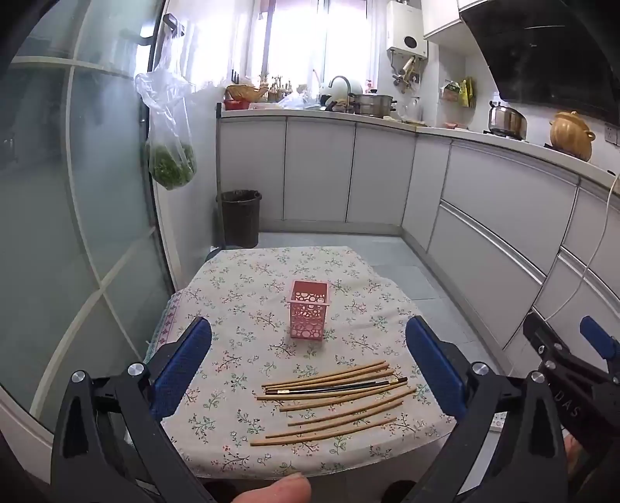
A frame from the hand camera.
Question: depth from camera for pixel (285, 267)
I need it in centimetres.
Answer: Depth: 71.0 cm.

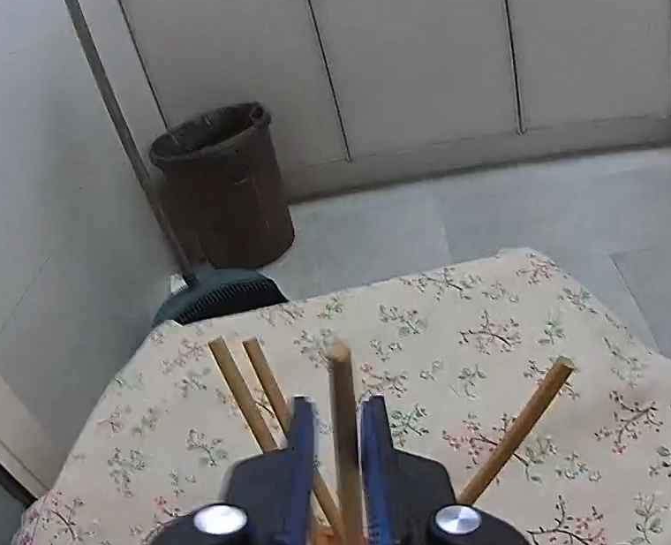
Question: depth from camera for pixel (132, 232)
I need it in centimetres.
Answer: Depth: 101.7 cm.

